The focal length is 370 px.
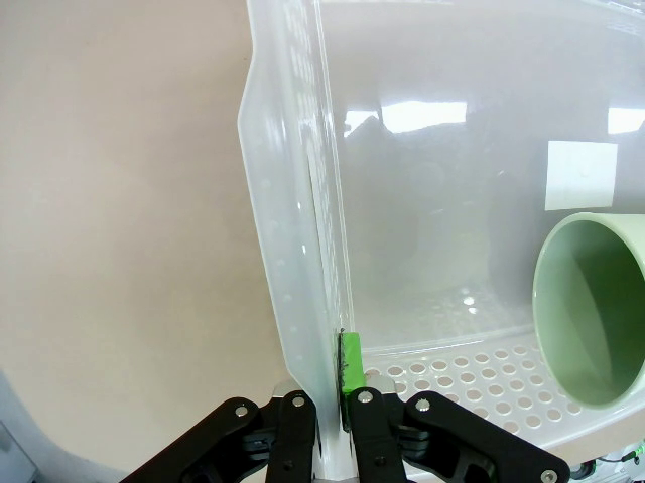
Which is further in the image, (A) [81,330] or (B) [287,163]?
(A) [81,330]

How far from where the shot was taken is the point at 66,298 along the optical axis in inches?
8.93

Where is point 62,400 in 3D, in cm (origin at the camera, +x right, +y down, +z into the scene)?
(-26.7, 16.0, 28.5)

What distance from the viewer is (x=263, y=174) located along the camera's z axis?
3.16 inches

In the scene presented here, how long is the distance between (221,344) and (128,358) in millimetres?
86

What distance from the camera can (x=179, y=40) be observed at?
0.504ft

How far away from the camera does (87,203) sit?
0.19 meters

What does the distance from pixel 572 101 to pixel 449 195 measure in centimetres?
8.8

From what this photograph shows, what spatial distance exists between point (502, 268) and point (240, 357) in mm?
170

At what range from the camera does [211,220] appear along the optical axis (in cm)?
19.1

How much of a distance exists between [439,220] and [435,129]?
0.05 metres

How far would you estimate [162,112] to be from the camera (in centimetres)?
16.9

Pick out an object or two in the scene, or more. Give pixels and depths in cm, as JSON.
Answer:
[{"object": "wall", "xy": [292, 201], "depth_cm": 8.5}]

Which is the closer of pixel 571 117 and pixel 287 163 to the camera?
pixel 287 163

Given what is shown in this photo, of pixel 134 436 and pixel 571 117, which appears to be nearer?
pixel 571 117

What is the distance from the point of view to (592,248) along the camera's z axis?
165mm

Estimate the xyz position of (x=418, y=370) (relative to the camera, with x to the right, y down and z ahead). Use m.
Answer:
(0.056, 0.072, 0.199)

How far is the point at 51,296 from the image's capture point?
0.750ft
